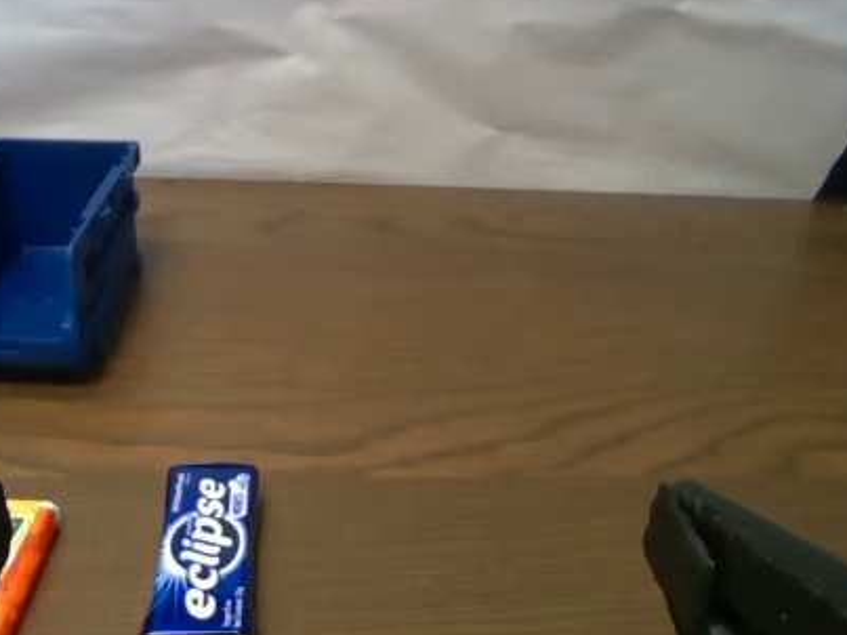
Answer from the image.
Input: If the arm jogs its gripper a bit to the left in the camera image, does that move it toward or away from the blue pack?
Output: toward
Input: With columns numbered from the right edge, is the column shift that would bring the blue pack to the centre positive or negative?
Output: negative
